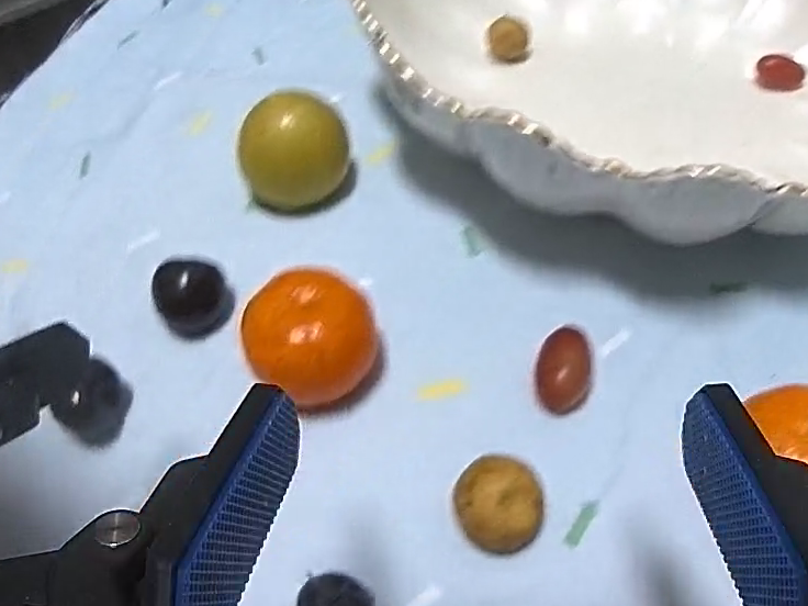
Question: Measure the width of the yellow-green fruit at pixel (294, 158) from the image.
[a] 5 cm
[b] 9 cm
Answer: [a]

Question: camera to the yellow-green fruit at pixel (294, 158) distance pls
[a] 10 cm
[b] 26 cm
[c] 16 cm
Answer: [b]

